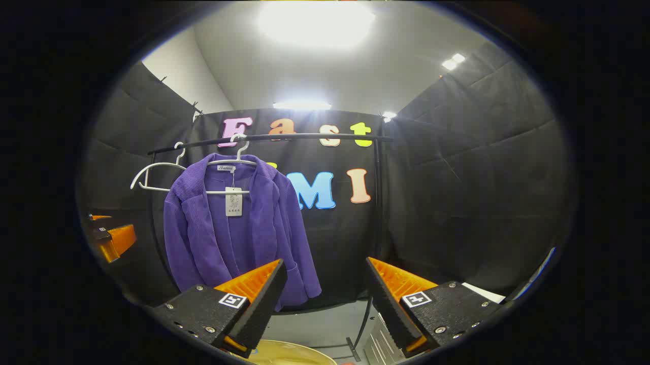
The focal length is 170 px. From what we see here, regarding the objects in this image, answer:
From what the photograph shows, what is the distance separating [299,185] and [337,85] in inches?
85.42

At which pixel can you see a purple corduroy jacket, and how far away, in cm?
(228, 228), 39.0 cm

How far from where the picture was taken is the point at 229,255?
0.377 m

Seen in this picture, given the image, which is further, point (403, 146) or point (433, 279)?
point (403, 146)

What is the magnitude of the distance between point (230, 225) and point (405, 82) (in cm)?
308.9

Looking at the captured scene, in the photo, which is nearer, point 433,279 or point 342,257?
point 433,279

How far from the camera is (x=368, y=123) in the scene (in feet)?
4.414

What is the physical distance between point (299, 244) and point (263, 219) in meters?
0.187

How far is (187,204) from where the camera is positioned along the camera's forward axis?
0.859 feet

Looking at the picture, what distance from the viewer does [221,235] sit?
37.2 cm

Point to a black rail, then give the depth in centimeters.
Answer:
[284,137], 43.3 centimeters

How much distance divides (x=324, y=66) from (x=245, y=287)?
2641 mm

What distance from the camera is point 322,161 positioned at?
1229 millimetres

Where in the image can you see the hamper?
(289, 352)

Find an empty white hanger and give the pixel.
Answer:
(152, 178)

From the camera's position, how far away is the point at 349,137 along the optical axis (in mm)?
461

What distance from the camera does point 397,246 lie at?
2.942 ft

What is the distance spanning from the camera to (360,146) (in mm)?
1275

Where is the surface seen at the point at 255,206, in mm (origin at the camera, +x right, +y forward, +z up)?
(-200, 432, -66)

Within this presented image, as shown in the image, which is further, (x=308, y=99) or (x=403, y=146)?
(x=308, y=99)

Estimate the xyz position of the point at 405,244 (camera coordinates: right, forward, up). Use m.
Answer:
(0.479, 0.840, -0.395)
